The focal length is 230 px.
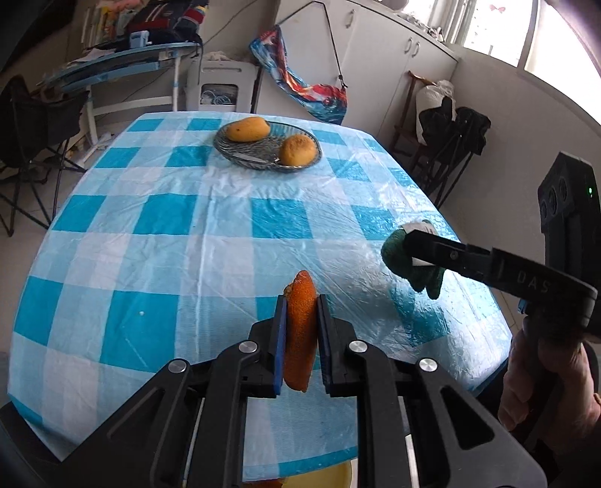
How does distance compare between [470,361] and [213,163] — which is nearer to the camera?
[470,361]

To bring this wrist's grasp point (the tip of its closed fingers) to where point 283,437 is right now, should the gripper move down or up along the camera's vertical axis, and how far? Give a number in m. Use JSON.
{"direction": "down", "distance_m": 0.072}

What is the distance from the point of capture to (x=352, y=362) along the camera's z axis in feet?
0.236

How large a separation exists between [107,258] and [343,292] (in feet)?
0.633

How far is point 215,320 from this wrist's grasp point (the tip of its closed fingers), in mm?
55

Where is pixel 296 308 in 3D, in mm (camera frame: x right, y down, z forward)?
(-1, 32, 111)

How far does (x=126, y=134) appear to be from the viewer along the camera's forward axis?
0.873 feet

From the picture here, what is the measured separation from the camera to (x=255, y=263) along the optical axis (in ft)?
0.572

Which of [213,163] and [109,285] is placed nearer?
[109,285]

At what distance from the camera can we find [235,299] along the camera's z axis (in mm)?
150

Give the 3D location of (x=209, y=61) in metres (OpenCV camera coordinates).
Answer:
(-0.432, -0.891, 0.802)

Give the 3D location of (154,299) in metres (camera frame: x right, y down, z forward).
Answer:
(-0.098, 0.038, 0.132)

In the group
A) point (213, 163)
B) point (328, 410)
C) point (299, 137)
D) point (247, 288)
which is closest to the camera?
point (328, 410)

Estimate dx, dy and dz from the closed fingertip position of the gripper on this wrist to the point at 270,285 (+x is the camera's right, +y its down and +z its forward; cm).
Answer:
(-2.0, -0.5, 3.4)

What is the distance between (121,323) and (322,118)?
1295 millimetres

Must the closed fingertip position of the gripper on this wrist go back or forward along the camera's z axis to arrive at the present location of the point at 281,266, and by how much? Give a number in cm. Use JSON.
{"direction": "forward", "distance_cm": 4.8}

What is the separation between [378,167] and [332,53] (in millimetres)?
1016

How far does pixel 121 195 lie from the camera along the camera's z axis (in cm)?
18.5

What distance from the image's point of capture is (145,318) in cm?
12.1

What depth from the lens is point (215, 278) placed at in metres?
0.157

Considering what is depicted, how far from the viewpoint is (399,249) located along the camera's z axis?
150mm

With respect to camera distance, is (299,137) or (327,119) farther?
(327,119)

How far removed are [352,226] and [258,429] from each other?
19.6 cm

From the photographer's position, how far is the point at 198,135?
0.973 feet

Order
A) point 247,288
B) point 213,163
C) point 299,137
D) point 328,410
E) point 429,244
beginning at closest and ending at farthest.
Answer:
1. point 328,410
2. point 429,244
3. point 247,288
4. point 213,163
5. point 299,137

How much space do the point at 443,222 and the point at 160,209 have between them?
34.4 centimetres

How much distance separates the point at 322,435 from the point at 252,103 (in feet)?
4.330
